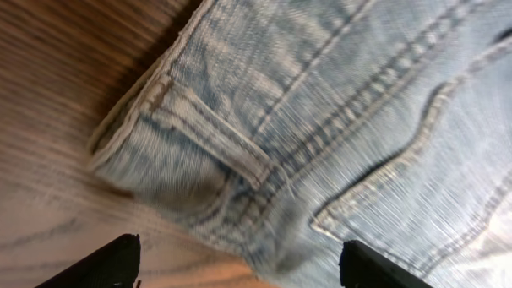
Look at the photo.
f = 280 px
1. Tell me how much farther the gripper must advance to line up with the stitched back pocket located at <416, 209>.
2.6 inches
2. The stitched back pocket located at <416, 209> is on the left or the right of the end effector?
Right
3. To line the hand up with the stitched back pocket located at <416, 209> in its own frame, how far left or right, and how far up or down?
Right: 4.3 inches, down: 1.3 inches
